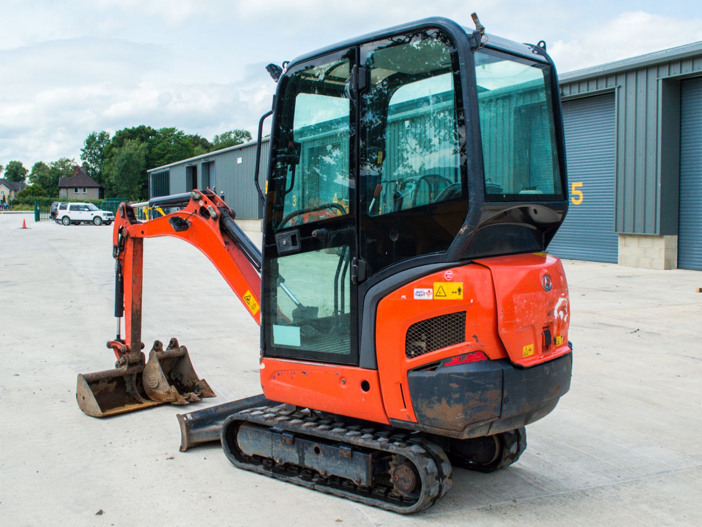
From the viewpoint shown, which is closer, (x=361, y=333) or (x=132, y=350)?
(x=361, y=333)

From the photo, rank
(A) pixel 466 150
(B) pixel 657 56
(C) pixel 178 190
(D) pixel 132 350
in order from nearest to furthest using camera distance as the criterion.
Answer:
1. (A) pixel 466 150
2. (D) pixel 132 350
3. (B) pixel 657 56
4. (C) pixel 178 190

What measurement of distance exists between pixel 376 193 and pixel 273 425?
1616mm

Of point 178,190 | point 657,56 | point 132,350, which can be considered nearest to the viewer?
point 132,350

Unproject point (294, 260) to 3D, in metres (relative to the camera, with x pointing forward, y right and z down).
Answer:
(4.13, -0.34, -0.02)

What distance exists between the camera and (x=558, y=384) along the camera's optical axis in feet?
12.8

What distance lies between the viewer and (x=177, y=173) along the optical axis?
183ft

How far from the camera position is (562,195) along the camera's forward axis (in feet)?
13.5

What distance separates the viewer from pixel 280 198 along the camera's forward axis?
164 inches

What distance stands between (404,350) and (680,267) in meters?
15.1

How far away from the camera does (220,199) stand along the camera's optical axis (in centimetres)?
519

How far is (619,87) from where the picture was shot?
17.4m

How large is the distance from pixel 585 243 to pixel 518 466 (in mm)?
15578

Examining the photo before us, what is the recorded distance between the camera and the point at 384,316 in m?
3.66

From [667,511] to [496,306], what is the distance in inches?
66.2

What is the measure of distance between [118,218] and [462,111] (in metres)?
3.51

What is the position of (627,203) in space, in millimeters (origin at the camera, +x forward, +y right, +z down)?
(17319, 6880, -1496)

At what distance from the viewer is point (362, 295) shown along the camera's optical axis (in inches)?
149

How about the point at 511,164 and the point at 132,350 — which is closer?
the point at 511,164

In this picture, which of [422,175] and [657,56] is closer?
[422,175]

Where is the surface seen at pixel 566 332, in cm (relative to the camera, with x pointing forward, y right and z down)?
(408, 126, 41)

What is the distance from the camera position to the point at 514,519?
382 cm

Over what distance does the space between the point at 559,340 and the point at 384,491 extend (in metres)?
1.31
